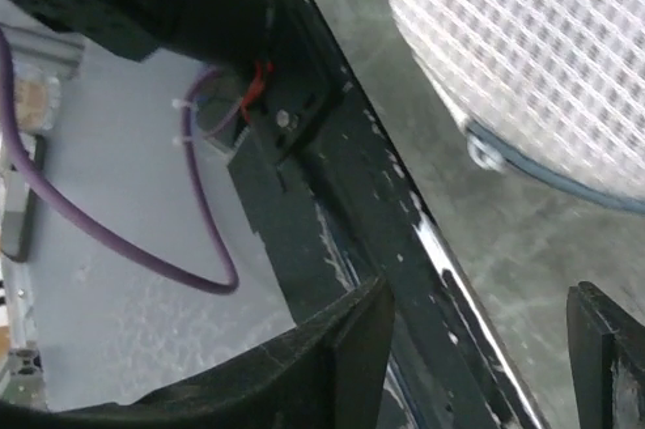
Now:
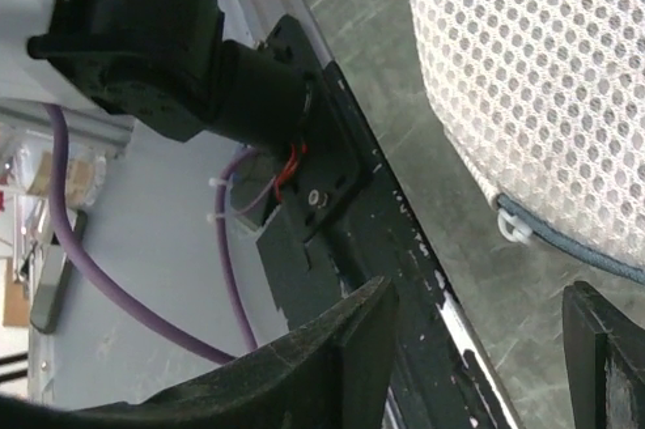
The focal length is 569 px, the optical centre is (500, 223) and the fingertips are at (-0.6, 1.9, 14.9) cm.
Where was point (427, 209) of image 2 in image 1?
[400, 129]
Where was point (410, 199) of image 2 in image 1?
[382, 119]
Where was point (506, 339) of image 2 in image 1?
[483, 258]
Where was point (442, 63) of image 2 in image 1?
out of view
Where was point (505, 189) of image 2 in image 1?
[475, 115]
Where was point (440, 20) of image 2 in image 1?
out of view
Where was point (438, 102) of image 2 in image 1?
[405, 25]
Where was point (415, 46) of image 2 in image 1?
out of view
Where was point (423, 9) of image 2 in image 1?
out of view
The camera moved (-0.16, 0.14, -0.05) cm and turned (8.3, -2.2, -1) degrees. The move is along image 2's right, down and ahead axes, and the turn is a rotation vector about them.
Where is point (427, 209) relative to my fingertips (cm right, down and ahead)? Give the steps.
In image 1: (400, 129)
Lens distortion: small
With the camera's turn undone = (400, 129) rotated by (-8.3, 2.2, 1) degrees = (425, 211)
Disparity in x = 425 - 427 = -2 px, too small to triangulate
Depth ≈ 31.8 cm
Right of the camera = (x - centre x) × depth / focal length = (427 - 500) × 31.8 / 569 = -4.1 cm
Down from the camera = (y - centre y) × depth / focal length = (209 - 223) × 31.8 / 569 = -0.8 cm
Offset = (right, down, depth) - fingertips = (-4.1, -0.8, 31.8) - (-0.6, 1.9, 14.9) = (-3.5, -2.7, 16.9) cm
Between the fingers? no
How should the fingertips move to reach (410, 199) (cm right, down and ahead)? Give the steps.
In image 1: (382, 119)
Lens distortion: small
With the camera's turn undone = (382, 119) rotated by (-8.3, 2.2, 1) degrees = (407, 201)
Disparity in x = 407 - 410 = -3 px, too small to triangulate
Depth ≈ 32.9 cm
Right of the camera = (x - centre x) × depth / focal length = (410 - 500) × 32.9 / 569 = -5.2 cm
Down from the camera = (y - centre y) × depth / focal length = (199 - 223) × 32.9 / 569 = -1.4 cm
Offset = (right, down, depth) - fingertips = (-5.2, -1.4, 32.9) - (-0.6, 1.9, 14.9) = (-4.6, -3.3, 18.0) cm
Between the fingers? no
